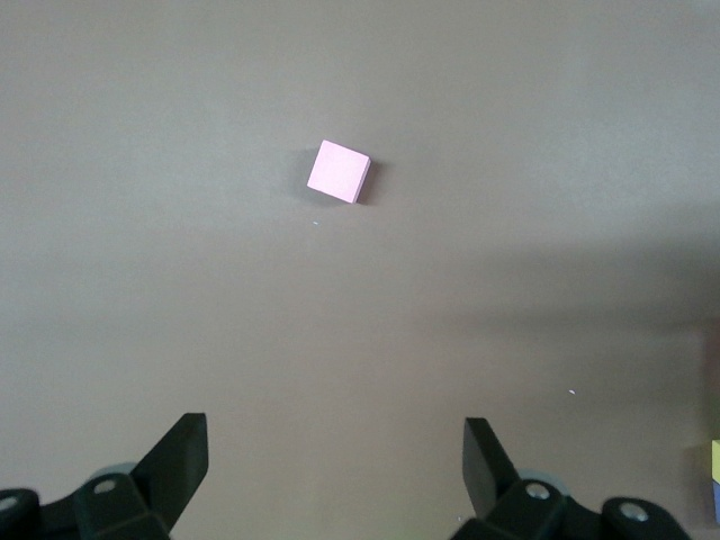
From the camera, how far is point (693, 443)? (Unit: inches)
Around 24.5in.

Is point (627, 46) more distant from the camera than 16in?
Yes.

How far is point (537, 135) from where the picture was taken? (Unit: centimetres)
Around 57.1cm.

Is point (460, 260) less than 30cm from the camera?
No.

